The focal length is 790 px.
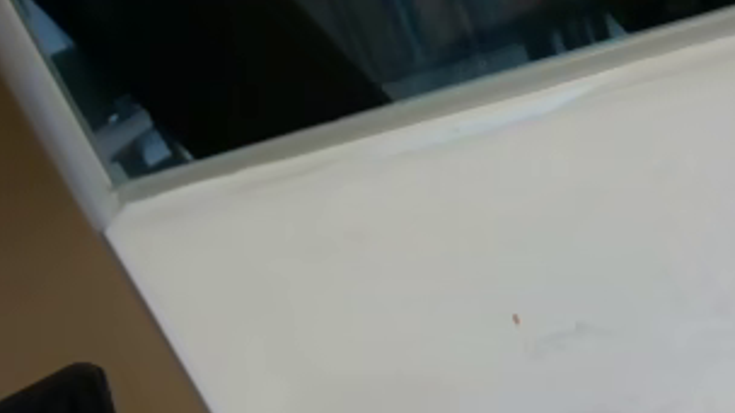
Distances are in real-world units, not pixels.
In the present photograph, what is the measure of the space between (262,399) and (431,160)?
13.11 inches

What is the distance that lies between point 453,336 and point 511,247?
0.369 ft

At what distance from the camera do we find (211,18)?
0.767 meters

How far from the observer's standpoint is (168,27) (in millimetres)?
785

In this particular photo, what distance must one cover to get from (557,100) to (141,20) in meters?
0.421

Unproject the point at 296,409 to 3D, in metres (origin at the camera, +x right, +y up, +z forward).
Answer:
(-0.067, -0.202, 0.836)

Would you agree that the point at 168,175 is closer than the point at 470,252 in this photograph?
No

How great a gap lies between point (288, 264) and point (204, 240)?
0.084 metres

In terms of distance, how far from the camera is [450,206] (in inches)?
26.65

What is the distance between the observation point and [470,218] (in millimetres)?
676

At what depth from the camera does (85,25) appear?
80.9 cm

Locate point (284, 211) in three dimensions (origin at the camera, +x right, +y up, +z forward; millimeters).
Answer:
(-72, -3, 736)

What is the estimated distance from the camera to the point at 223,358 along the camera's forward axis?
2.742 ft

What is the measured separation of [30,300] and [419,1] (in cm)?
41.9

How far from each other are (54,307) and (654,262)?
0.519 m

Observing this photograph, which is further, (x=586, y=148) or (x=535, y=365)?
(x=535, y=365)

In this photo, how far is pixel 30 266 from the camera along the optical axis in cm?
73.4

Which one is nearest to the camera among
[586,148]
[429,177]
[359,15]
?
[586,148]

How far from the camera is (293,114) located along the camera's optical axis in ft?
2.578

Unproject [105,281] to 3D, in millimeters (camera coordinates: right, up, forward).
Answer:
(-243, -68, 805)

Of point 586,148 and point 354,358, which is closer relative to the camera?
point 586,148

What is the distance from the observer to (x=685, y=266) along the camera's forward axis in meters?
0.631

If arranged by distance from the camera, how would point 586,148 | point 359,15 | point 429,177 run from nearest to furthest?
point 586,148 → point 429,177 → point 359,15
